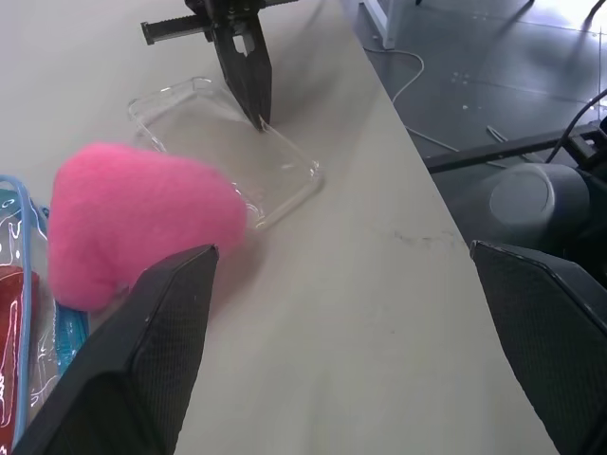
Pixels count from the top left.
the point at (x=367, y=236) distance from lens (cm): 25.5
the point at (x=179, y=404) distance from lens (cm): 7.1
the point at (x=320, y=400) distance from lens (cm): 19.4
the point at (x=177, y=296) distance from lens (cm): 7.2
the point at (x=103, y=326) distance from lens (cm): 6.4
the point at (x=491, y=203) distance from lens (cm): 42.8
